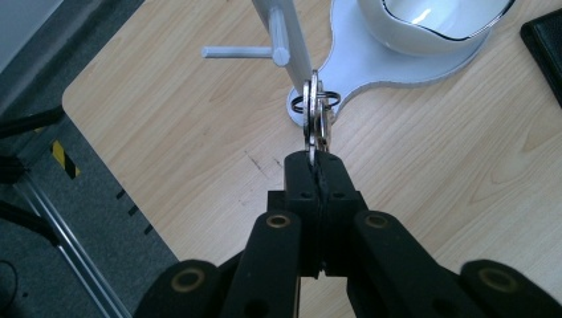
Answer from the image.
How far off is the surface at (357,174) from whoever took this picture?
31.1 centimeters
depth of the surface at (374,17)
25.2 centimeters
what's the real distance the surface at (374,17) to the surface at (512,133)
18.0 centimeters
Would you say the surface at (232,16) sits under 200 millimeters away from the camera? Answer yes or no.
No
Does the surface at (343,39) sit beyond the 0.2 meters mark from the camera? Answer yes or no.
Yes
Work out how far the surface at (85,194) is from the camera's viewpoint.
113.7 centimeters
